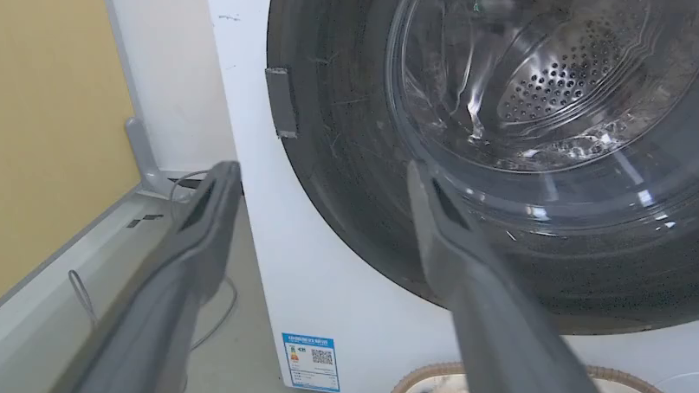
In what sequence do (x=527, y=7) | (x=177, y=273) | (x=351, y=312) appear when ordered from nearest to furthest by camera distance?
(x=177, y=273)
(x=527, y=7)
(x=351, y=312)

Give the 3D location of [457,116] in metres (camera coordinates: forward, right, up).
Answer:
(0.416, 0.105, 0.079)

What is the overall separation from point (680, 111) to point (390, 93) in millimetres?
266

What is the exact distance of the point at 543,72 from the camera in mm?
388

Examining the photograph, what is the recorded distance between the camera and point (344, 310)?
0.519 meters

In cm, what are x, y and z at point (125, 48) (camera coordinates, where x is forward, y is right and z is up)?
(95.6, -53.8, 35.1)

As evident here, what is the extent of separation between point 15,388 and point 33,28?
628 millimetres

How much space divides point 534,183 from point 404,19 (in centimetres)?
21.4

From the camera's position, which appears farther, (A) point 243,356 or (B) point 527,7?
(A) point 243,356

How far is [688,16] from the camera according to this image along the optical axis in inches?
13.13

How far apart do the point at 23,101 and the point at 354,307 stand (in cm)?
71.3

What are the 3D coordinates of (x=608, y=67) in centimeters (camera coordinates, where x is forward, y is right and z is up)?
(37.7, 23.4, 11.7)

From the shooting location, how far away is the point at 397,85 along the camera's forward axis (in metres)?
0.381

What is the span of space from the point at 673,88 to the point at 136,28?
3.305 ft

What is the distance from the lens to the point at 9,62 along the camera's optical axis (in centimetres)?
69.3

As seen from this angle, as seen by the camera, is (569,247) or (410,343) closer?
(569,247)

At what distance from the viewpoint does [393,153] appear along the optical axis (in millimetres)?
400

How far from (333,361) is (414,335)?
0.123 meters

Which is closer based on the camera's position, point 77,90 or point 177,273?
point 177,273

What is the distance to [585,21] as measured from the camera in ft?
1.166

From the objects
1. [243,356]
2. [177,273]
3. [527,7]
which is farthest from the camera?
[243,356]

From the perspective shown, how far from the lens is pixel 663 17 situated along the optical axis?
1.115 feet

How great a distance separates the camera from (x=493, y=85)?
39.9 centimetres
